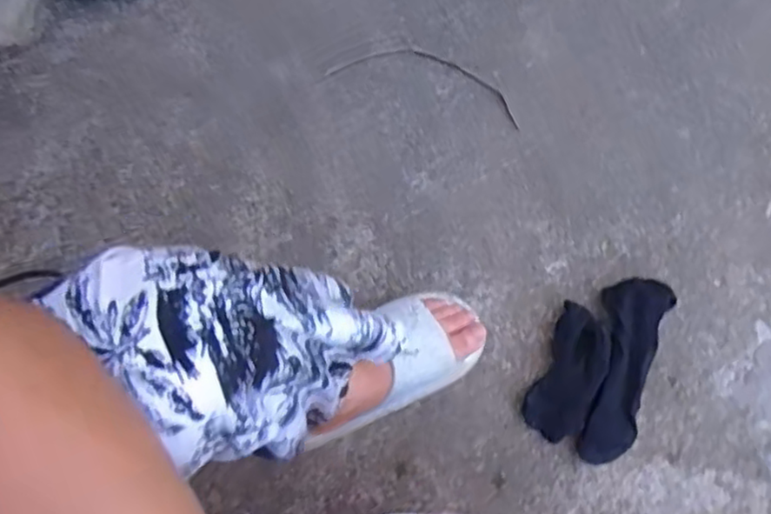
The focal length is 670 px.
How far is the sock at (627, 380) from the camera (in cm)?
71.3
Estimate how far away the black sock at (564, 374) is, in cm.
71.1
